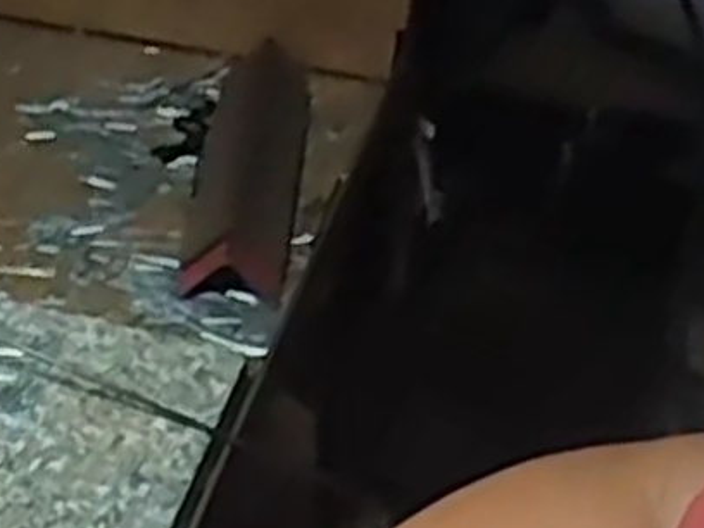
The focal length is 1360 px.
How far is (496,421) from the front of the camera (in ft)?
5.91

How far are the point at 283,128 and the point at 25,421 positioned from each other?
1.044ft

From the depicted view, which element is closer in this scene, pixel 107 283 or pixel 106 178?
pixel 107 283

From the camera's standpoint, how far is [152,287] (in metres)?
0.68

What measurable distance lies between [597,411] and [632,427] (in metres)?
0.07

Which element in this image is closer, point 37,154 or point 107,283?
point 107,283

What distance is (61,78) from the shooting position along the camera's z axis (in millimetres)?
862

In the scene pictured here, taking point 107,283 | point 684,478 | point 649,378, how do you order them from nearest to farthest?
point 684,478 < point 107,283 < point 649,378

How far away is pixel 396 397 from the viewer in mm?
1757

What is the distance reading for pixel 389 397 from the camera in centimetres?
175.5

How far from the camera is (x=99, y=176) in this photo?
760 millimetres

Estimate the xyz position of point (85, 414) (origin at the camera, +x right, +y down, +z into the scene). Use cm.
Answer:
(-11.2, 6.3, 56.2)

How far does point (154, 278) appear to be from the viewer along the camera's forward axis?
683mm

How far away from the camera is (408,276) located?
1642 mm

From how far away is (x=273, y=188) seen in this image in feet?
2.45

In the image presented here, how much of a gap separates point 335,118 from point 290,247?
17.2 cm

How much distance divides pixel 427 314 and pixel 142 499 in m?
1.17

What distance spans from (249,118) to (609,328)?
1.02m

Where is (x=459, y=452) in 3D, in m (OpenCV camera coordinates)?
(0.139, 0.248, 1.809)

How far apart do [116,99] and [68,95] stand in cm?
3.2

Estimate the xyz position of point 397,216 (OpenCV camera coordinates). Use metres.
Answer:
(0.049, -0.052, 1.524)

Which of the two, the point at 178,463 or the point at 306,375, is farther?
the point at 306,375

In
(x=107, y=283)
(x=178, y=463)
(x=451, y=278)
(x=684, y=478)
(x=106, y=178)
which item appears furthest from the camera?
(x=451, y=278)
